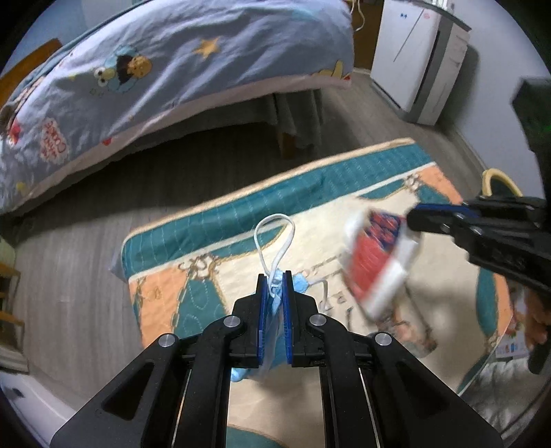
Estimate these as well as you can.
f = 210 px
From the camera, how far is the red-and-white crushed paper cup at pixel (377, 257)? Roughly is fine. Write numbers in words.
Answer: One hundred sixty-five millimetres
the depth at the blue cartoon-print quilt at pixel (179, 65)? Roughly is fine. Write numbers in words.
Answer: Two hundred eighty-two millimetres
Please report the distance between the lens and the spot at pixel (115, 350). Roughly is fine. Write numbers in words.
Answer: Three hundred fifty-five millimetres
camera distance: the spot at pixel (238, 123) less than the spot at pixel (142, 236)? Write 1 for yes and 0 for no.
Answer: 0
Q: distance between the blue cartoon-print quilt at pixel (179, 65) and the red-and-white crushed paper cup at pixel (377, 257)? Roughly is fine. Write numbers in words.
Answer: Four hundred forty-one millimetres
